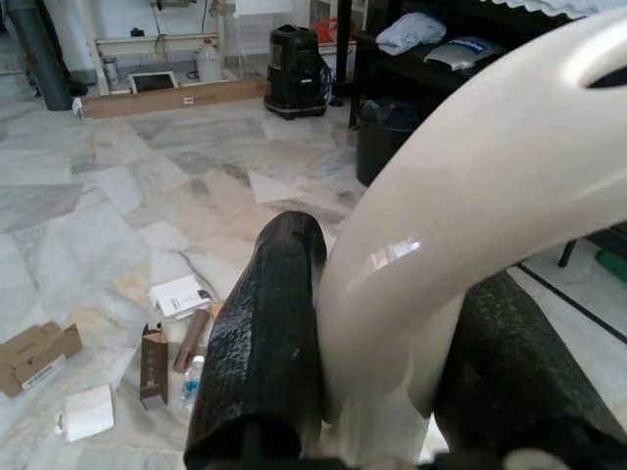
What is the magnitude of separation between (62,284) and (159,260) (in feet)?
0.841

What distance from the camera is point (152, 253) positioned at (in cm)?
118.6

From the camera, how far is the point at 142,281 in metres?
1.091

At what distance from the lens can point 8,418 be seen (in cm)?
78.7

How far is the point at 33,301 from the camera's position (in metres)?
1.020

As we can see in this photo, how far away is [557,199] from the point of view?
0.221ft

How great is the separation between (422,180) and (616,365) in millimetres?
1129

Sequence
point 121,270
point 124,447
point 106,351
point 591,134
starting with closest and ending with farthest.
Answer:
point 591,134
point 124,447
point 106,351
point 121,270

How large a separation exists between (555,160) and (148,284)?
114.4cm

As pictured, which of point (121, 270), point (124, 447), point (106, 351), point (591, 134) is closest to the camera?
point (591, 134)

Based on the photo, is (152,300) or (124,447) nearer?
(124,447)

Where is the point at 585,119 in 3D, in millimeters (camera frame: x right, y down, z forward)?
(44, -18, 63)

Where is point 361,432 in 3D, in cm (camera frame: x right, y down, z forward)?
(0.9, 3.6, 6.9)

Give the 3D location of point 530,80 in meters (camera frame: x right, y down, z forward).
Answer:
(0.040, -0.027, 0.071)

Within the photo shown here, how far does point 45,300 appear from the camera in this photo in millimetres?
1025

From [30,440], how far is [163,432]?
0.250 metres

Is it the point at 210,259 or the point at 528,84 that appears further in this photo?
the point at 210,259

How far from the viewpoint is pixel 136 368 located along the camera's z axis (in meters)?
0.879

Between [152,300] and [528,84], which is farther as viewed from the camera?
[152,300]

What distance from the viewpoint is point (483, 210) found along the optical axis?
0.233ft

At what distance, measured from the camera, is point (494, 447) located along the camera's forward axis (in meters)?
0.080

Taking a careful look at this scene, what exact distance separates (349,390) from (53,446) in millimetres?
934

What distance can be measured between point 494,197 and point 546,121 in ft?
0.048
